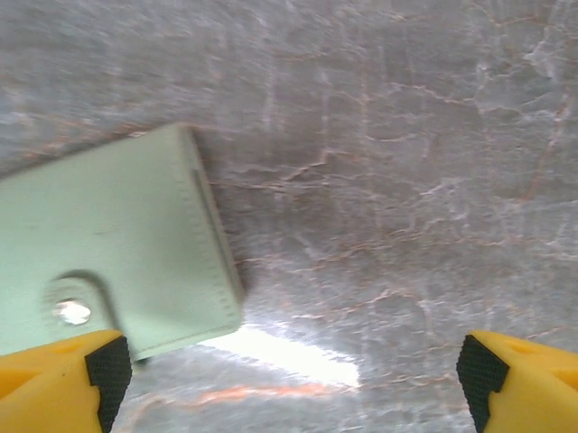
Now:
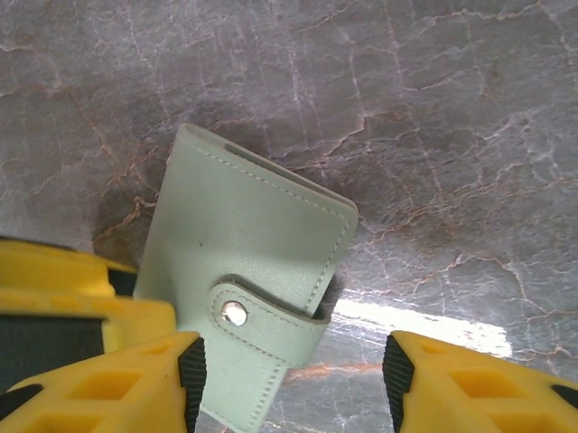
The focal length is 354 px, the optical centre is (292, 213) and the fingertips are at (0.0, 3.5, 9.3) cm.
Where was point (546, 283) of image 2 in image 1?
[447, 320]
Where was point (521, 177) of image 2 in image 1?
[442, 230]
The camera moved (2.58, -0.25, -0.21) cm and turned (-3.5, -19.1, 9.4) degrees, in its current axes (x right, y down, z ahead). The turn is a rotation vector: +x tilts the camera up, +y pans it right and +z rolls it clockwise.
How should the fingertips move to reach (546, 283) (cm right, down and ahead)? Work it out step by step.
Same point in image 1: (447, 320)
Lens distortion: small
With the camera's turn undone = (447, 320) rotated by (3.5, 19.1, -9.4) degrees = (634, 277)
Disparity in x = 634 - 546 = 88 px
Pixels from centre = 634 - 292 = 342 px
Depth = (focal length * move right - pixels from centre * move ahead) / disparity = (354 * 2.58 - 342 * (-0.21)) / 88 = (913.32 - (-71.82)) / 88 = 985.14 / 88 = 11.2 cm
Right of the camera = (x - centre x) * depth / focal length = (546 - 292) * 11.2 / 354 = 8.0 cm
Down from the camera = (y - centre y) * depth / focal length = (283 - 213) * 11.2 / 354 = 2.2 cm
From the fingertips = (right, down, depth) - fingertips = (8.0, 2.2, 11.2) - (0.0, 3.5, 9.3) = (8.0, -1.3, 1.9) cm
Between the fingers? no
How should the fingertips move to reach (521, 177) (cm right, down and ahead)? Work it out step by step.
Same point in image 1: (442, 230)
Lens distortion: small
With the camera's turn undone = (442, 230) rotated by (3.5, 19.1, -9.4) degrees = (610, 168)
Disparity in x = 610 - 521 = 89 px
Pixels from centre = 610 - 292 = 318 px
Depth = (focal length * move right - pixels from centre * move ahead) / disparity = (354 * 2.58 - 318 * (-0.21)) / 89 = (913.32 - (-66.78)) / 89 = 980.1 / 89 = 11.0 cm
Right of the camera = (x - centre x) * depth / focal length = (521 - 292) * 11.0 / 354 = 7.1 cm
Down from the camera = (y - centre y) * depth / focal length = (177 - 213) * 11.0 / 354 = -1.1 cm
From the fingertips = (right, down, depth) - fingertips = (7.1, -1.1, 11.0) - (0.0, 3.5, 9.3) = (7.1, -4.6, 1.7) cm
Between the fingers? no
